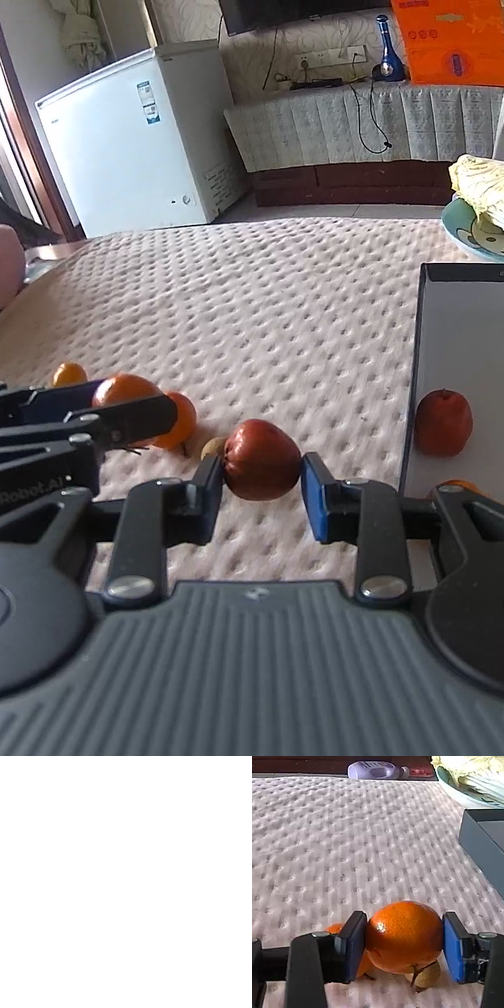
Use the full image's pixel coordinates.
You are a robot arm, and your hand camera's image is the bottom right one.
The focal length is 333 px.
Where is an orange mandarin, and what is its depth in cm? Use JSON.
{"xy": [404, 935], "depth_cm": 13.9}
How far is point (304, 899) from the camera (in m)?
0.27
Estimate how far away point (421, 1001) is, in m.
0.20
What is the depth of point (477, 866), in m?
0.35
